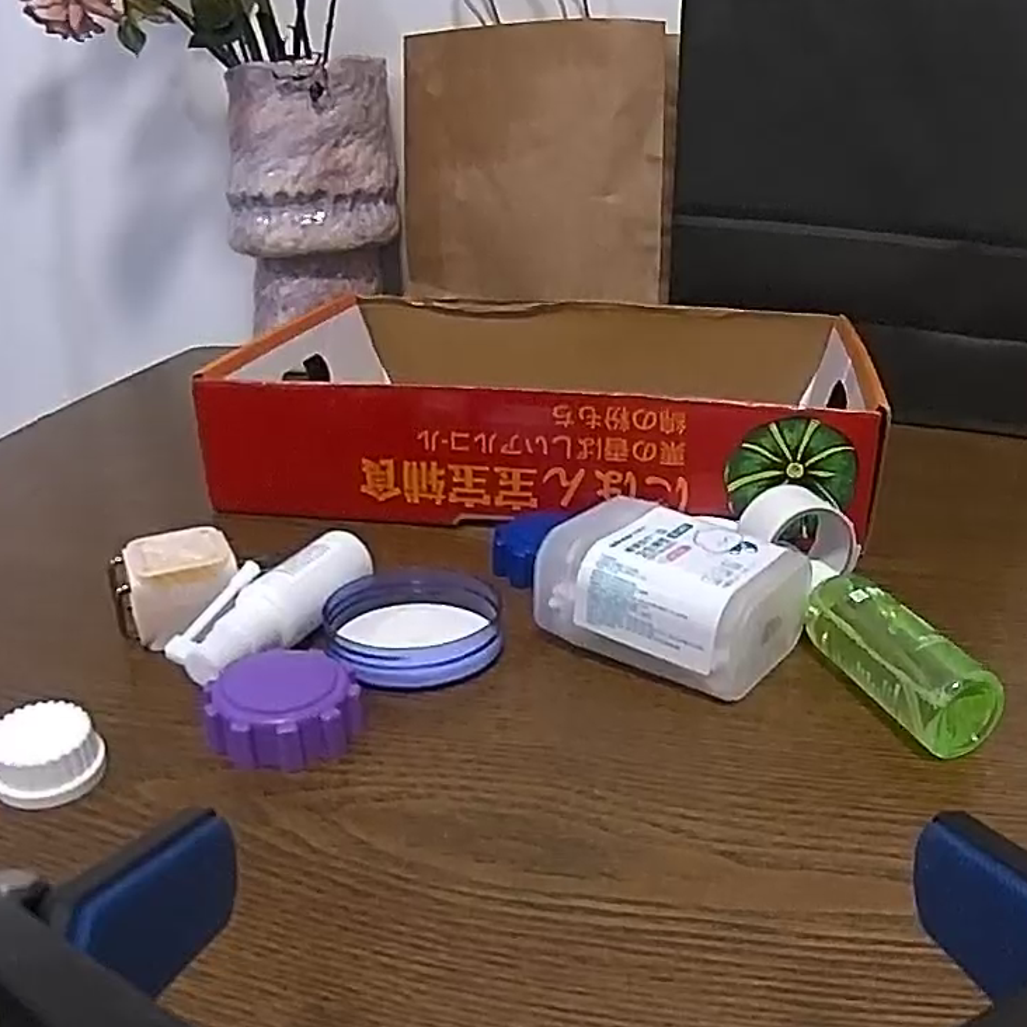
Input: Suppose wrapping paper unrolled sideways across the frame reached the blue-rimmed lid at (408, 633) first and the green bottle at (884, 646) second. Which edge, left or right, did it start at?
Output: left
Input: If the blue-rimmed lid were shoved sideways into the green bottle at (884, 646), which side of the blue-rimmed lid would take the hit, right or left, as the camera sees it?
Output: right
